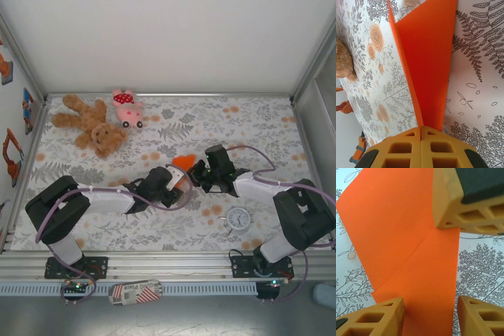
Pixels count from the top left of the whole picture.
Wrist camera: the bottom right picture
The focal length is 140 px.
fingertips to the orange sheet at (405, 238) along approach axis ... 1.6 in
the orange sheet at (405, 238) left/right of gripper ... left
